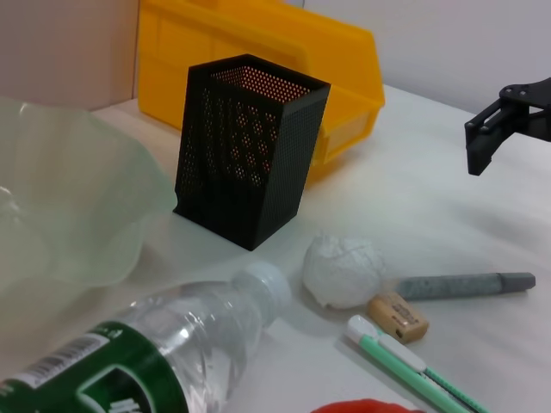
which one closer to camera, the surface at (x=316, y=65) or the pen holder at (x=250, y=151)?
pen holder at (x=250, y=151)

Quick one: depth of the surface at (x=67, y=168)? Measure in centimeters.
36

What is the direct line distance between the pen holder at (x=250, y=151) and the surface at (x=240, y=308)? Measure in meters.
0.12

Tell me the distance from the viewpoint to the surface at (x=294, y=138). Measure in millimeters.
346

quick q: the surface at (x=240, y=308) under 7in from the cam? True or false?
false

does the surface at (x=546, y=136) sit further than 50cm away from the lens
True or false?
false

